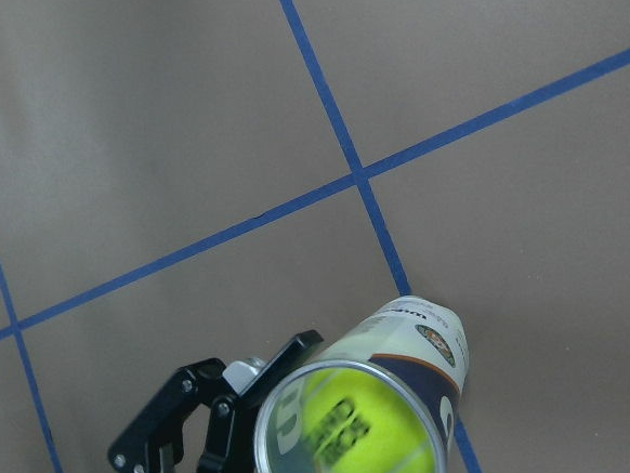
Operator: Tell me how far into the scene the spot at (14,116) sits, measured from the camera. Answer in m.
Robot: About 0.516 m
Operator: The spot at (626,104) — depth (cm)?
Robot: About 34.3 cm
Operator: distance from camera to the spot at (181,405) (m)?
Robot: About 0.208 m
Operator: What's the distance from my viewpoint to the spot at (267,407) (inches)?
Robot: About 7.9 in
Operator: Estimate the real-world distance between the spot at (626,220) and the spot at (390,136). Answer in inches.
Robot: About 6.9 in
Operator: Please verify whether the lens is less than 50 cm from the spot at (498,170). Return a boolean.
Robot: True
